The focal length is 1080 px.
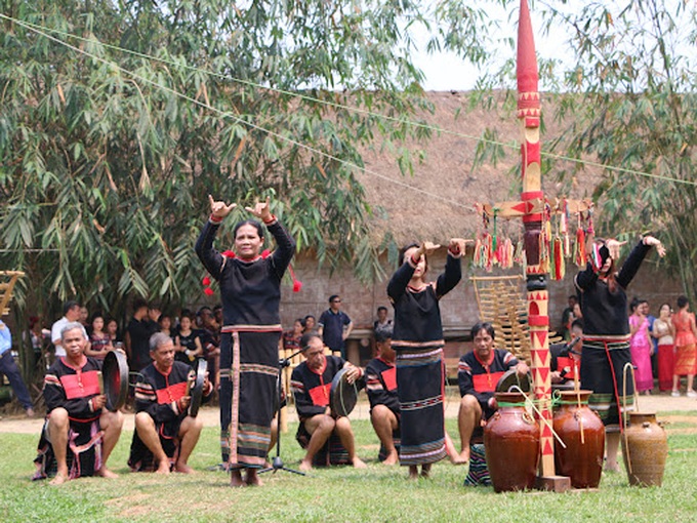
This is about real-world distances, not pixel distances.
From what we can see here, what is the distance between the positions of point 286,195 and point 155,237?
2305 mm

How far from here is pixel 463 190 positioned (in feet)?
70.0

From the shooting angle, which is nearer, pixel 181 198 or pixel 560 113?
pixel 181 198

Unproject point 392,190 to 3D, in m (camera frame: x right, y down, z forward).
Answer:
(0.84, -1.37, 20.91)

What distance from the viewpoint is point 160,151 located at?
14633 millimetres

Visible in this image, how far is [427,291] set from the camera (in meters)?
8.41

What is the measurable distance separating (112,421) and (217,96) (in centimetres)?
709

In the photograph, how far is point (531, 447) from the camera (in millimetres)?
7039

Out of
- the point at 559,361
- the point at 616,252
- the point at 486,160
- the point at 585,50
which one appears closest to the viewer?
the point at 616,252

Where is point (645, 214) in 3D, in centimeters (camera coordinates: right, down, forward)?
(491, -77, 1792)

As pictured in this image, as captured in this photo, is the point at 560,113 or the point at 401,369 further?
the point at 560,113

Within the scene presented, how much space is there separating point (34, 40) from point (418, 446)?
9.31 metres

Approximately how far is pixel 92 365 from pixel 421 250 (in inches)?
129

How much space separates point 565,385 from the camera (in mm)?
9688

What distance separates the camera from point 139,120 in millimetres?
14305

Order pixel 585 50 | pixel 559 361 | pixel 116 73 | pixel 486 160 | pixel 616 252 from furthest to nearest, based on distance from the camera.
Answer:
1. pixel 486 160
2. pixel 585 50
3. pixel 116 73
4. pixel 559 361
5. pixel 616 252

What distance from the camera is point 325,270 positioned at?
19.3m

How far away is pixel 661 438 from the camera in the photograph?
7.37 meters

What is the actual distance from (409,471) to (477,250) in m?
2.05

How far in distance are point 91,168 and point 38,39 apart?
1.86 m

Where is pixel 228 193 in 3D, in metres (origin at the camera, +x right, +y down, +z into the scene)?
(-1.73, -0.98, 15.58)

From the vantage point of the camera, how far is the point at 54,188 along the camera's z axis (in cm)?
1490
